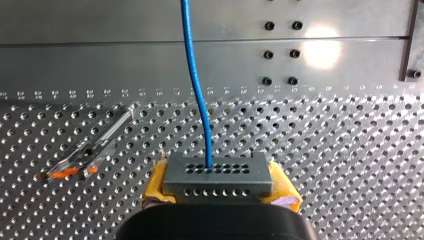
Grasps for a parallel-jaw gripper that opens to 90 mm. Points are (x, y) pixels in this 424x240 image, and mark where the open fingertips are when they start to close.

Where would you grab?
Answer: [[43, 156], [125, 158]]

